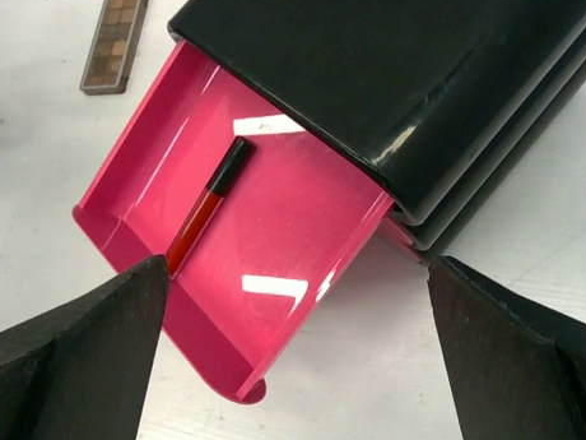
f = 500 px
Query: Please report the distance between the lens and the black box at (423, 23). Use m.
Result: Somewhere near 0.237 m.
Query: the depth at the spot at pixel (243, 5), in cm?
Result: Estimated at 27.4 cm.
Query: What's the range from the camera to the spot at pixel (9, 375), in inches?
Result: The spot at pixel (9, 375) sits about 2.8 in away.
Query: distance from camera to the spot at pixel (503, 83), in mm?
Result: Maybe 235 mm.
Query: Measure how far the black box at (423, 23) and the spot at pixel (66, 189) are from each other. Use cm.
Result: 40.6 cm
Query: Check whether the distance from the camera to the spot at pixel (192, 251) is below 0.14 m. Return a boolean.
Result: False
